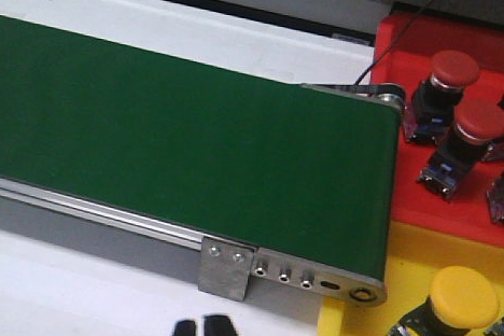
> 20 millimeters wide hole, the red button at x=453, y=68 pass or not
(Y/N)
N
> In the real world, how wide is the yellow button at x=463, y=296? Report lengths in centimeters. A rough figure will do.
Looks like 4 centimeters.
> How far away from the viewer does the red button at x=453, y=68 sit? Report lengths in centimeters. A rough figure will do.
Approximately 41 centimeters.
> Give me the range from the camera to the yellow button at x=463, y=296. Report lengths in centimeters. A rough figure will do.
Maybe 30 centimeters.
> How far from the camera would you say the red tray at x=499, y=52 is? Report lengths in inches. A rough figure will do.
Its depth is about 20 inches.
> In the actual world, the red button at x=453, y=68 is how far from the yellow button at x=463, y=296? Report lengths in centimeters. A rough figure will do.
Around 20 centimeters, point to point.
